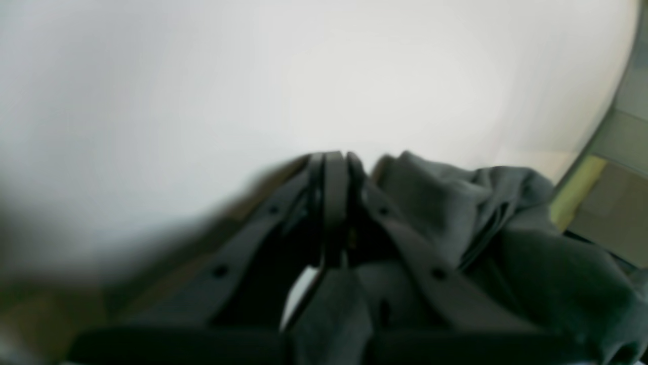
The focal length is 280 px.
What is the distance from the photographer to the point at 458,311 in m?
0.057

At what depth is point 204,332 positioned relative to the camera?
4.3 cm

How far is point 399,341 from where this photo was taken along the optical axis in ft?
0.139

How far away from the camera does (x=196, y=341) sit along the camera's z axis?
4.2cm

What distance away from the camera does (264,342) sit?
0.042 metres

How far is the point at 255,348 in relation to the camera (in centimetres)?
4.2
